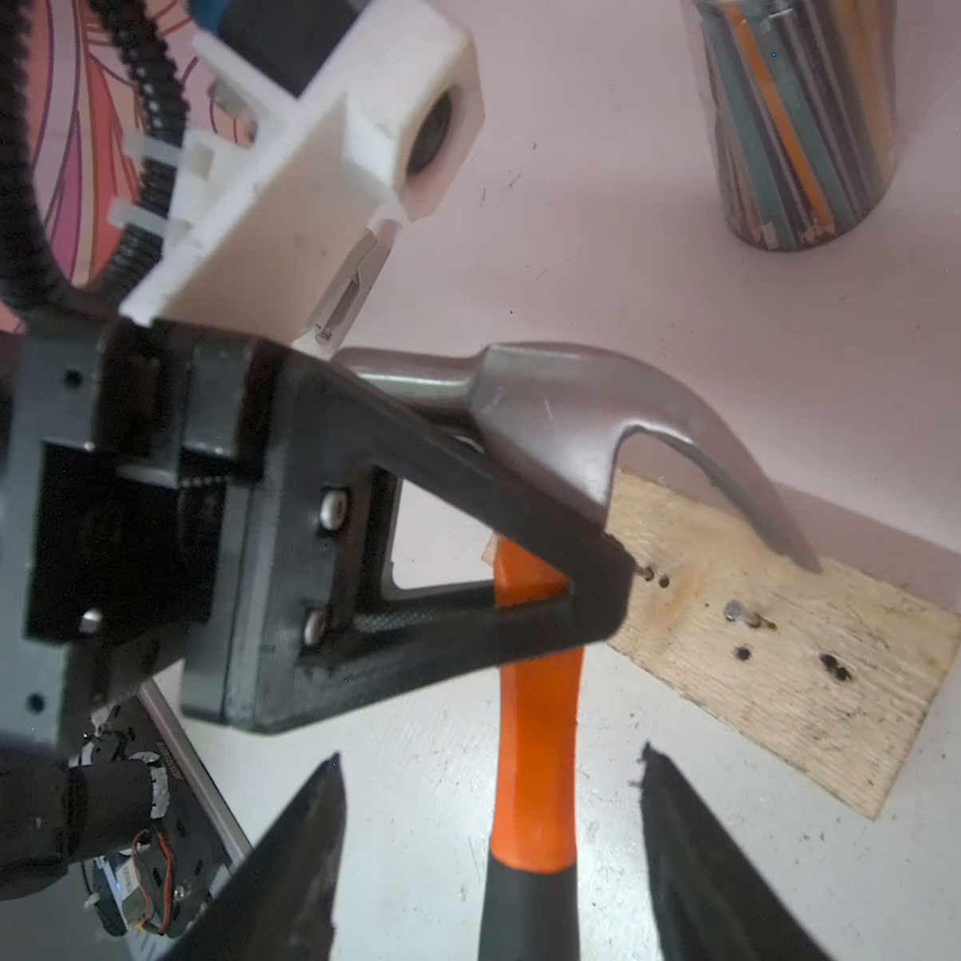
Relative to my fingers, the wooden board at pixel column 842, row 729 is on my right.
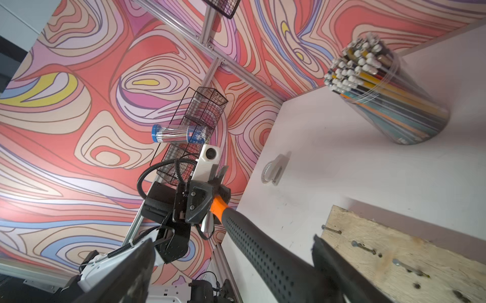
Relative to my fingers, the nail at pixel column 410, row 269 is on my right.
